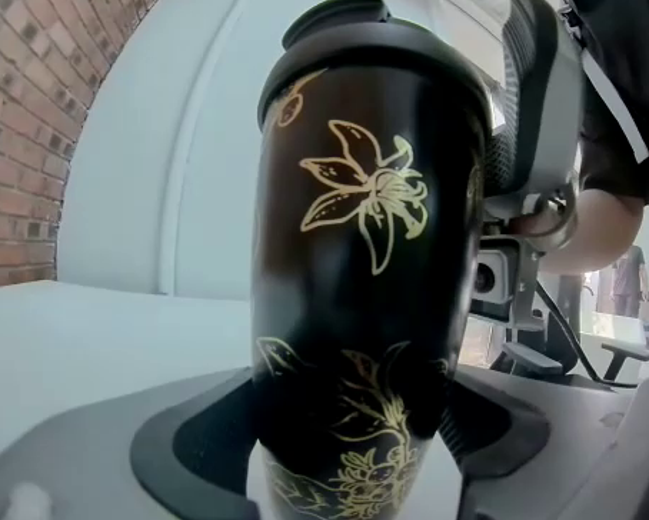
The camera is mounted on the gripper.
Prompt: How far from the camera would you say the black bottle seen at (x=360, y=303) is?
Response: The depth is 0.063 metres.

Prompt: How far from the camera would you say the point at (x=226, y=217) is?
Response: The depth is 0.543 metres.

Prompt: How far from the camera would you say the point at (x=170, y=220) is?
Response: The depth is 0.495 metres.

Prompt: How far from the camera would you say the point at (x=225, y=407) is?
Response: The depth is 0.073 metres.

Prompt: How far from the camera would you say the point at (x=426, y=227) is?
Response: The depth is 0.062 metres.

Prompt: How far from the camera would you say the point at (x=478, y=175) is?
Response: The depth is 0.067 metres.

